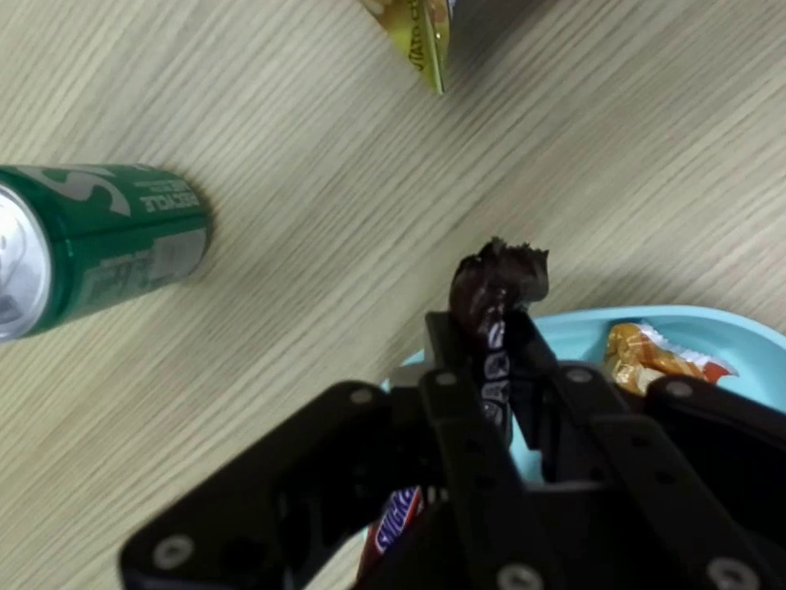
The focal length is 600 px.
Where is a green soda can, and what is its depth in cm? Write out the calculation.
Location: (128, 222)
Edge pixels: (57, 167), (57, 326)
Apparent span = 326 − 167 = 159 px
Physical span ≈ 5.3 cm
Depth = focal length × physical span / apparent span = 600 × 5.3 / 159 = 20.0 cm
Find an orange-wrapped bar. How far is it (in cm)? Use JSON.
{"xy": [636, 357], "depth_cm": 22.9}
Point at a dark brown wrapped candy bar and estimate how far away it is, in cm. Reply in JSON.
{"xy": [496, 282], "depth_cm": 14.9}
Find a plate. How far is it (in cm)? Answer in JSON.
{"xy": [765, 336], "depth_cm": 21.0}
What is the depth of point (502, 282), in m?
0.148
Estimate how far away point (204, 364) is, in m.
0.293
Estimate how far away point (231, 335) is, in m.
0.287
